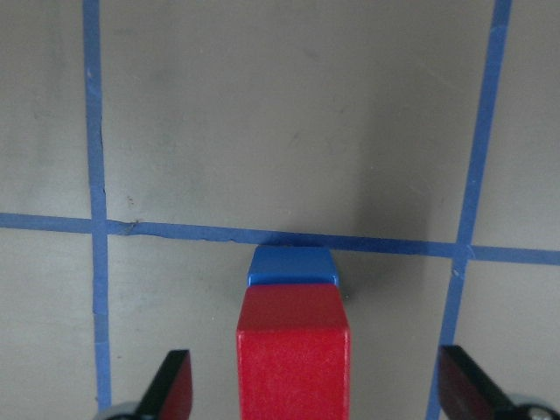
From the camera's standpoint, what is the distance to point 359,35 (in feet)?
0.774

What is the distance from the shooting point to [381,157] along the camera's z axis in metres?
0.251

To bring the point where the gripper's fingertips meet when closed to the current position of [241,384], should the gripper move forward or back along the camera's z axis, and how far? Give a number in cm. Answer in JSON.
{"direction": "forward", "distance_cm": 1.9}

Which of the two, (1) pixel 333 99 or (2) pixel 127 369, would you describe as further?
(2) pixel 127 369

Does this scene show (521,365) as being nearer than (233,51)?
No

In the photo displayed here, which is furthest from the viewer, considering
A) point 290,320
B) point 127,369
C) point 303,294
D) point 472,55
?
point 127,369

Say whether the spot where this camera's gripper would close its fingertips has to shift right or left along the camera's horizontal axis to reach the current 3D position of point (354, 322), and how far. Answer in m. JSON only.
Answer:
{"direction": "right", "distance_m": 0.036}

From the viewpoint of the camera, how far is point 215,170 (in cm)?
25.4

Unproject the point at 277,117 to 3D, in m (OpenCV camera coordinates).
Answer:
(-0.005, -0.055, 0.247)

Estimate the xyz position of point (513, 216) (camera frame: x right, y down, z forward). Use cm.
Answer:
(14.5, 0.6, 25.7)

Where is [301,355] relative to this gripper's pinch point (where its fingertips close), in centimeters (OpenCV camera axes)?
(-0.4, 0.4, 1.6)

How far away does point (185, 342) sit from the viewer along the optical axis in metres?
0.279

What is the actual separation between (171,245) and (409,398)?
7.78 inches

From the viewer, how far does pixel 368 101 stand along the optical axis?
244 millimetres

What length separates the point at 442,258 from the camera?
0.264 metres

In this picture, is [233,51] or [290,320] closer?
[290,320]

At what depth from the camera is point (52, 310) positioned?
27.6 cm

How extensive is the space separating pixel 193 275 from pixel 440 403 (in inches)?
6.78

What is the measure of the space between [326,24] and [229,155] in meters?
0.096

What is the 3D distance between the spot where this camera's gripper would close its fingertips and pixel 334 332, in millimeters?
19

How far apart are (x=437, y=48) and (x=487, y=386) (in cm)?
19.1

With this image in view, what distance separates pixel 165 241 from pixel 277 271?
0.283 ft

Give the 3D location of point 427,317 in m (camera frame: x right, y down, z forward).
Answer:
(0.096, 0.074, 0.272)

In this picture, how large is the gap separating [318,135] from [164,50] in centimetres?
10.4

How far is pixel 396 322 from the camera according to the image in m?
0.273

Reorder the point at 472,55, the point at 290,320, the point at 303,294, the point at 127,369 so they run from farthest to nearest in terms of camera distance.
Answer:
1. the point at 127,369
2. the point at 472,55
3. the point at 303,294
4. the point at 290,320

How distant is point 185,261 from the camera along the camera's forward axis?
26.7cm
